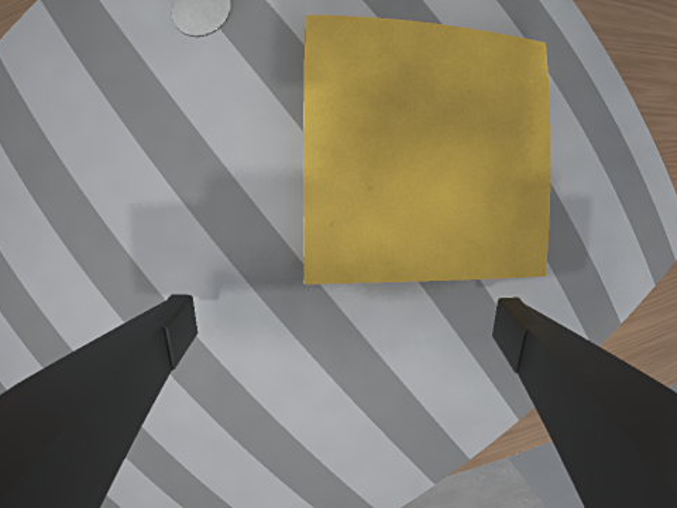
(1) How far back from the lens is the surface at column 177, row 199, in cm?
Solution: The camera is 14.6 centimetres from the surface at column 177, row 199.
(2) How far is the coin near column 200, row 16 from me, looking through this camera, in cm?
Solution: 13.4 centimetres.
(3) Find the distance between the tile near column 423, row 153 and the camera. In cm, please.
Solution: The tile near column 423, row 153 sits about 14.4 centimetres away.
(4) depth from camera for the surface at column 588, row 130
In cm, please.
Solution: The depth is 15.8 centimetres.
